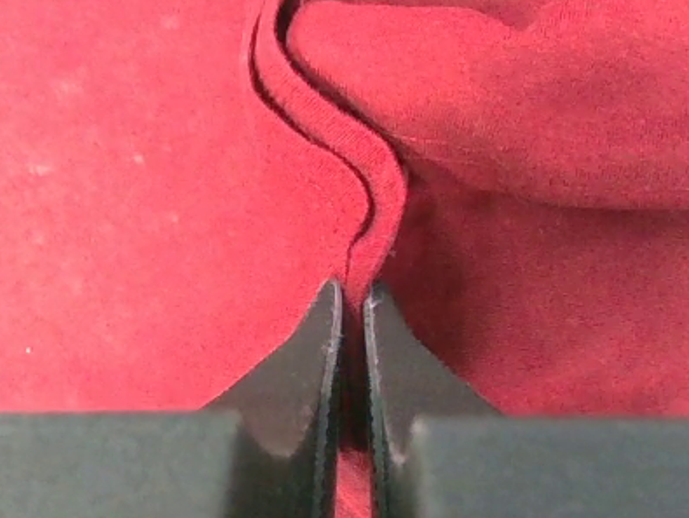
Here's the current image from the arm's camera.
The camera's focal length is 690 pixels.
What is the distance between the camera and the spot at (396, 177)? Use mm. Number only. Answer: 151
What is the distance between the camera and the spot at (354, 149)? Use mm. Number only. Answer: 153
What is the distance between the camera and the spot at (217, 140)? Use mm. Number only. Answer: 182
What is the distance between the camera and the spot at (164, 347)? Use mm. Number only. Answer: 195
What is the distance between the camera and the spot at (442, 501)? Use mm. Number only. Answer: 35
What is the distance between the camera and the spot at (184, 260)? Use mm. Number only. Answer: 191
